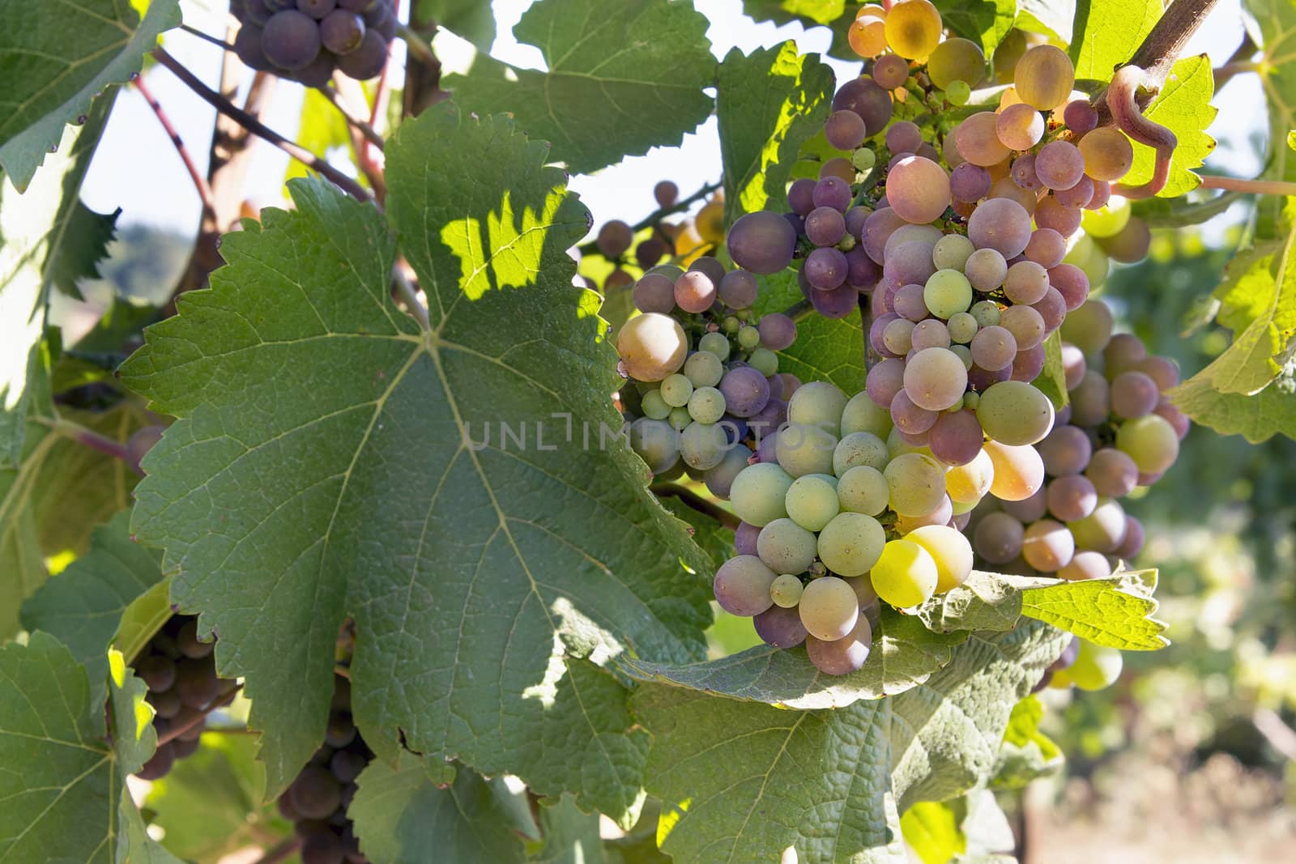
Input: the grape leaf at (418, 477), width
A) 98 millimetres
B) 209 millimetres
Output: A) 98 millimetres
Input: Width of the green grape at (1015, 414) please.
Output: 14 millimetres
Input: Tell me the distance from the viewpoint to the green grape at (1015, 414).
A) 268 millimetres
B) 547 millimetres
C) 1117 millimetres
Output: A) 268 millimetres
